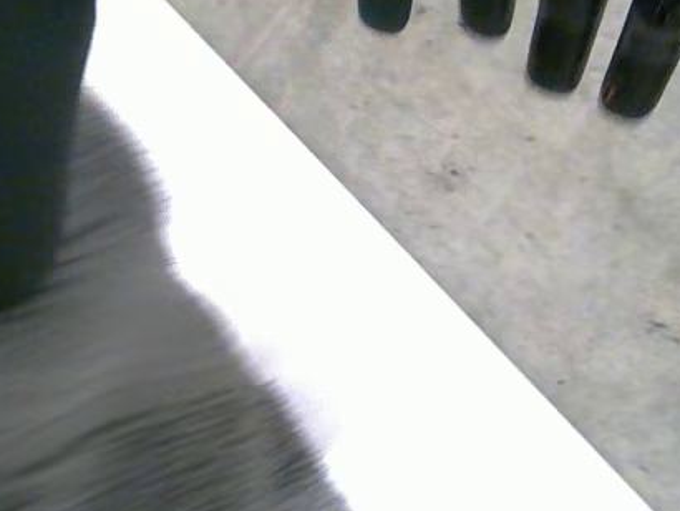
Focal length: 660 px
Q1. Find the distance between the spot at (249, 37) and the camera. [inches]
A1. 23.3

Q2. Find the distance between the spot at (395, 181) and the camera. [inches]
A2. 22.2

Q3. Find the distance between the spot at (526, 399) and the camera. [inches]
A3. 20.4

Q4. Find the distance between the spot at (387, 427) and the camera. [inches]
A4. 15.3

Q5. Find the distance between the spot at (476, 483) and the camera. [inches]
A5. 15.9

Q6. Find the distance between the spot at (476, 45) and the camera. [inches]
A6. 20.3

